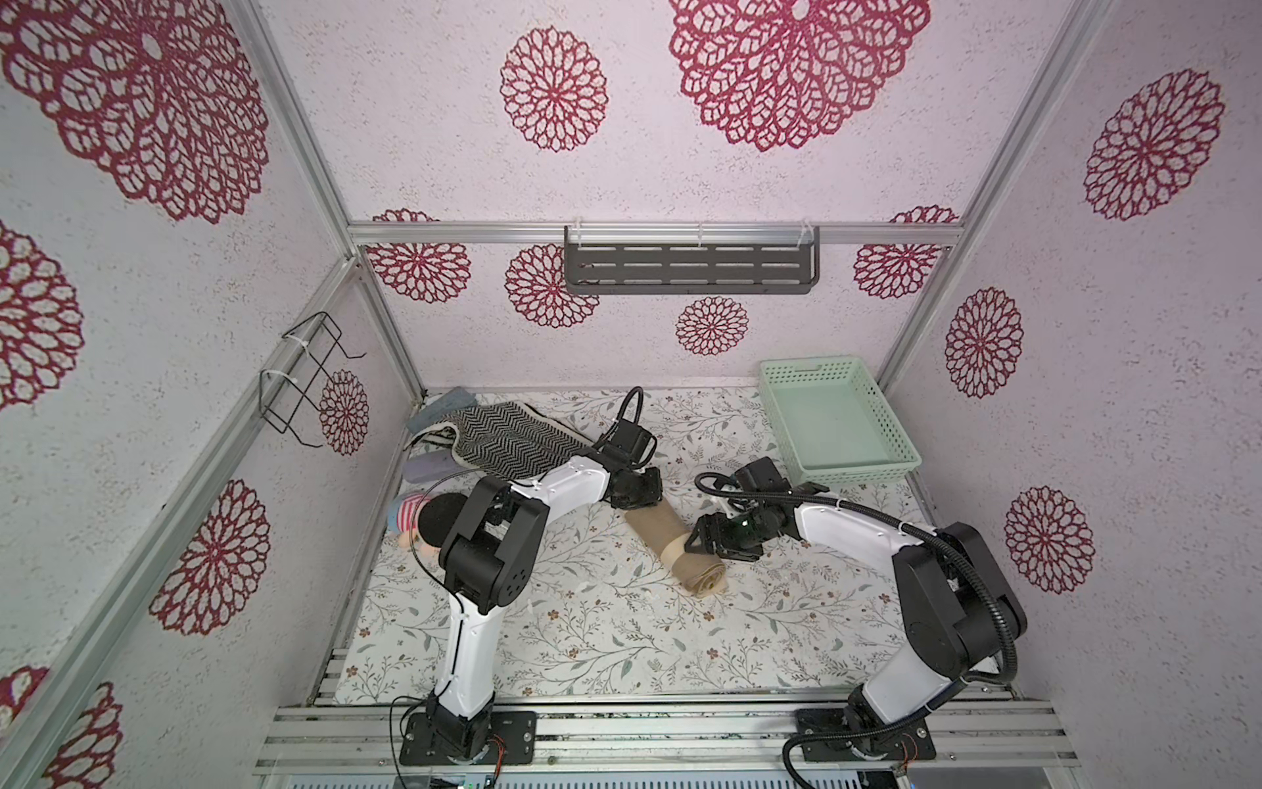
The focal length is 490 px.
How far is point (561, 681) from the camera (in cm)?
81.1
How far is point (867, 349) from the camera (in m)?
1.199
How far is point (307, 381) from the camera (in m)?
0.803
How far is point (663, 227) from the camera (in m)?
0.934
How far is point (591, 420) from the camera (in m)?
1.179
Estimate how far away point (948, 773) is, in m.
0.732
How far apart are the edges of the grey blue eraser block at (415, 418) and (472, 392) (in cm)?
14.6
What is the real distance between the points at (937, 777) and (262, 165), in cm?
137.2
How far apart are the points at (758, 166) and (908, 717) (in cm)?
88.1
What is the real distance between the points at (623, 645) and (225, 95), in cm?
101.8
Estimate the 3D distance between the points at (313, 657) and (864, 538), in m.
0.933
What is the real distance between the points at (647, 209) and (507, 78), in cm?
30.7
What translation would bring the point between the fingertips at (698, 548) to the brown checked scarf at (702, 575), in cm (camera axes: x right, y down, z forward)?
-0.1, 3.4, -6.0
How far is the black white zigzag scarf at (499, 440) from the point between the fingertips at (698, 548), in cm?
48.0
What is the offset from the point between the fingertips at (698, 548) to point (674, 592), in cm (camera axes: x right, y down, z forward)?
-4.5, 8.1, -0.2
